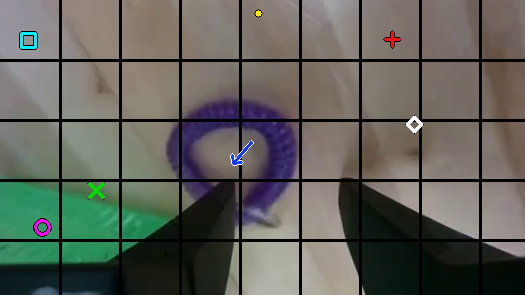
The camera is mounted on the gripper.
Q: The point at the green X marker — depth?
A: About 164 millimeters
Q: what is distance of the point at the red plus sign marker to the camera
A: About 86 millimeters
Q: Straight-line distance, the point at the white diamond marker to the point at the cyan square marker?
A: About 149 millimeters
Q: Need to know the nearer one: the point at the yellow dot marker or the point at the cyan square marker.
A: The point at the yellow dot marker
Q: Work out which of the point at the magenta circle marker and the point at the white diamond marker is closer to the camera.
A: The point at the white diamond marker
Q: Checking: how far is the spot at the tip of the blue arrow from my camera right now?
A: About 126 millimeters
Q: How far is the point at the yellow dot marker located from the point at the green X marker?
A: About 127 millimeters
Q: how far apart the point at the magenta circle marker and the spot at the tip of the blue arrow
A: About 97 millimeters
